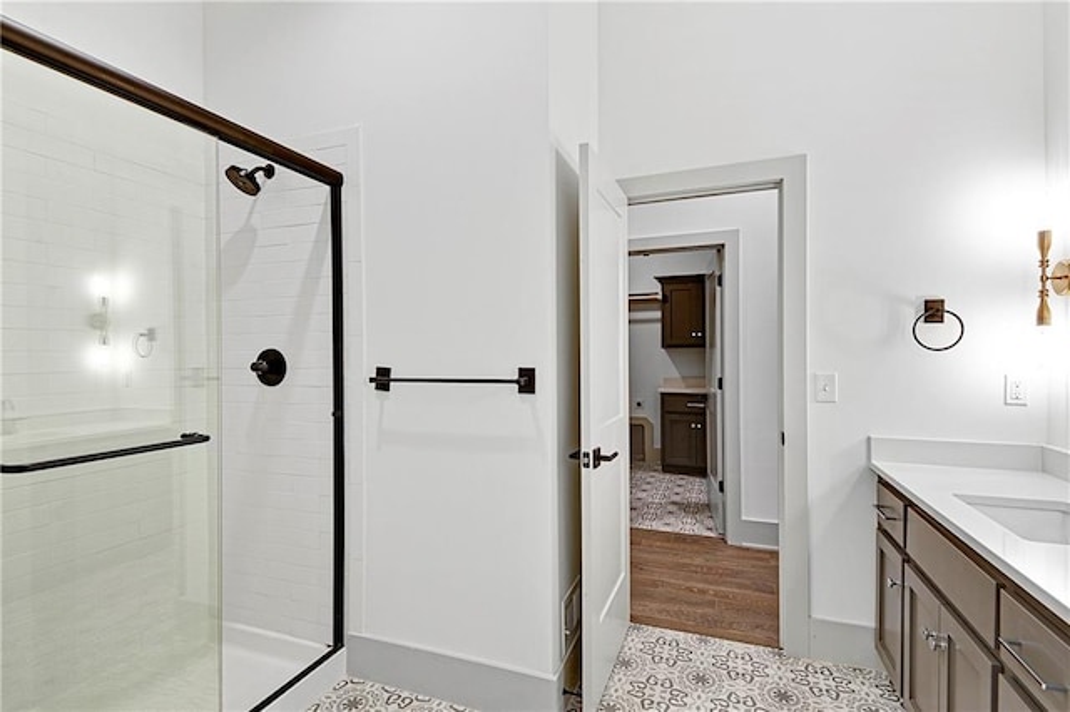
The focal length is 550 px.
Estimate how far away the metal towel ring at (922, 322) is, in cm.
215.8
